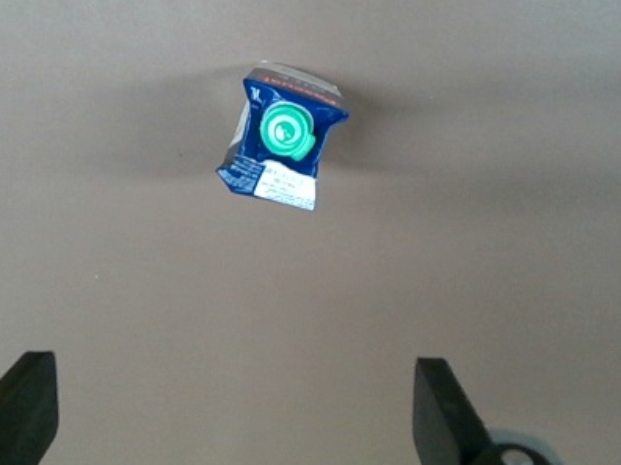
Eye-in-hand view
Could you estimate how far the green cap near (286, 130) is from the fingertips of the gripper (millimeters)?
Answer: 225
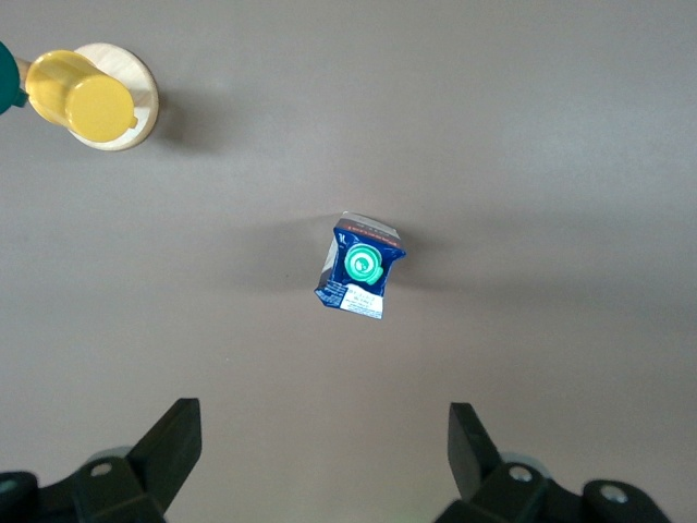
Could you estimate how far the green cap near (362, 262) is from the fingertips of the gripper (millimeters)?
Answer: 223
